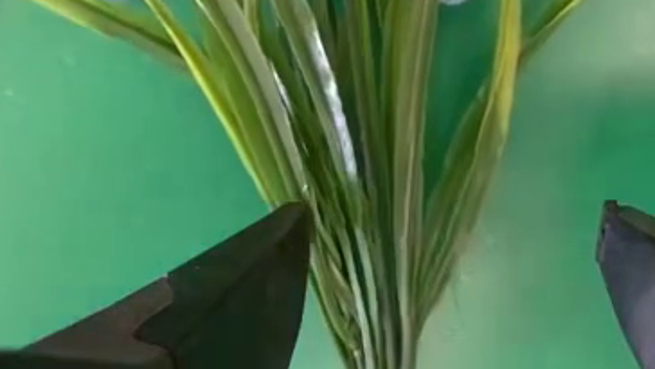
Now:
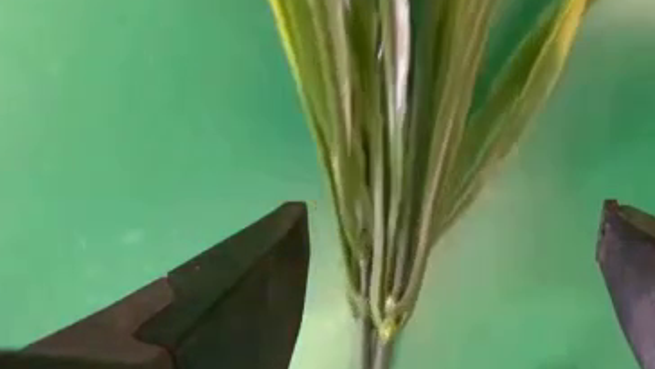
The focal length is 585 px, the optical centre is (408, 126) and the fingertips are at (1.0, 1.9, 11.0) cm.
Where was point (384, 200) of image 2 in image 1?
[362, 290]
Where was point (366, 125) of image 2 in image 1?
[331, 225]
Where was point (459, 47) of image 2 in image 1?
[402, 132]
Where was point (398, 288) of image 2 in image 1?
out of view
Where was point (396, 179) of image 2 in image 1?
[368, 269]
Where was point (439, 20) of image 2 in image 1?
[383, 114]
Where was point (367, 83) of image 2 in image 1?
[325, 187]
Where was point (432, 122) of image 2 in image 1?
[391, 203]
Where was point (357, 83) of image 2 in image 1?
[315, 186]
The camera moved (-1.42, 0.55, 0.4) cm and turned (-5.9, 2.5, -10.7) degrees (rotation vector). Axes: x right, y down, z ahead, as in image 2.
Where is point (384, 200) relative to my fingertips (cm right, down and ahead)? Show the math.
Match in image 1: (362, 290)
Lens distortion: small
Corrected for the turn = (362, 290) rotated by (5.9, -2.5, 10.7) degrees = (314, 214)
Parallax in x = 314 - 384 = -70 px
Pixels from centre = 314 - 408 = -94 px
Depth = (focal length · move right - pixels from centre · move ahead) / parallax = (585 · (-1.42) - (-94) · 0.4) / (-70) = (-830.7 - (-37.6)) / (-70) = -793.1 / (-70) = 11.3 cm
Right of the camera = (x - centre x) · depth / focal length = (384 - 408) · 11.3 / 585 = -0.5 cm
Down from the camera = (y - centre y) · depth / focal length = (200 - 126) · 11.3 / 585 = 1.4 cm
Offset = (right, down, depth) - fingertips = (-0.5, 1.4, 11.3) - (1.0, 1.9, 11.0) = (-1.5, -0.5, 0.3) cm
Between the fingers? yes
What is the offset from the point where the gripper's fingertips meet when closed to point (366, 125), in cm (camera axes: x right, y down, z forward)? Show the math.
Match in image 1: (331, 225)
Lens distortion: small
Corrected for the turn = (331, 225) rotated by (5.9, -2.5, 10.7) degrees = (295, 146)
Parallax in x = 295 - 366 = -71 px
Pixels from centre = 295 - 408 = -113 px
Depth = (focal length · move right - pixels from centre · move ahead) / parallax = (585 · (-1.42) - (-113) · 0.4) / (-71) = (-830.7 - (-45.2)) / (-71) = -785.5 / (-71) = 11.1 cm
Right of the camera = (x - centre x) · depth / focal length = (366 - 408) · 11.1 / 585 = -0.8 cm
Down from the camera = (y - centre y) · depth / focal length = (125 - 126) · 11.1 / 585 = 0.0 cm
Offset = (right, down, depth) - fingertips = (-0.8, 0.0, 11.1) - (1.0, 1.9, 11.0) = (-1.8, -1.9, 0.1) cm
Between the fingers? maybe
